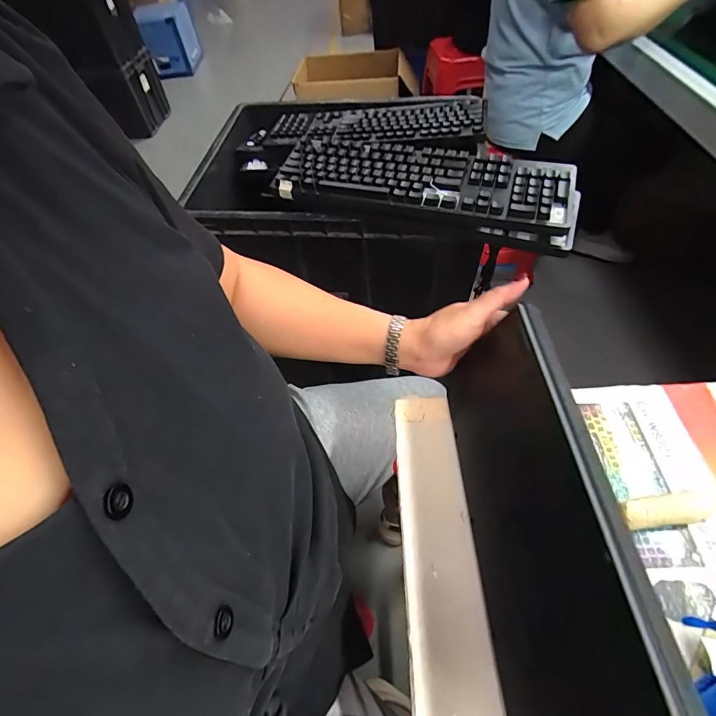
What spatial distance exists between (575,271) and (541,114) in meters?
0.808

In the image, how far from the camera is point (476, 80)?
1.709 meters

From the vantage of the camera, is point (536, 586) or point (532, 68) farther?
point (532, 68)

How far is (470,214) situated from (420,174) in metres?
0.107

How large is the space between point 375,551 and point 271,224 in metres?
0.808

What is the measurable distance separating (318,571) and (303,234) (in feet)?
1.794

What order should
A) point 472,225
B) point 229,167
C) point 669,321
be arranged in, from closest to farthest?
point 472,225, point 229,167, point 669,321

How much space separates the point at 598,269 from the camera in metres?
1.595

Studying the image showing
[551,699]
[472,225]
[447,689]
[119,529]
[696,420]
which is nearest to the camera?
[119,529]

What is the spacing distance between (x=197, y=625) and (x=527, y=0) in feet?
4.484

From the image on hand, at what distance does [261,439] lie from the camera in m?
0.222

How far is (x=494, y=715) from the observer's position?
0.298 m

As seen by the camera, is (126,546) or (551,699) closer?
(126,546)

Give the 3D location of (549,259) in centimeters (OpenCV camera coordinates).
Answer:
(81.7, -42.1, 167.8)

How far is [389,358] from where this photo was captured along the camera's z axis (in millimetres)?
408

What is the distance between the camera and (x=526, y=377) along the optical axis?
15.97 inches

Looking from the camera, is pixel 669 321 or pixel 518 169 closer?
pixel 518 169

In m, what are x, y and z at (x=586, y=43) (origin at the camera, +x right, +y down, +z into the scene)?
(0.596, -0.818, 1.027)

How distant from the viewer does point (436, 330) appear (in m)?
0.388

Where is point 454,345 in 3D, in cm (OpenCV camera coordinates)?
(9.5, -1.2, 38.8)

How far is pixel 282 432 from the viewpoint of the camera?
0.805ft

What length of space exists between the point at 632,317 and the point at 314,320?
5.619 ft

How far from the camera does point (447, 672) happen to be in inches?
12.37
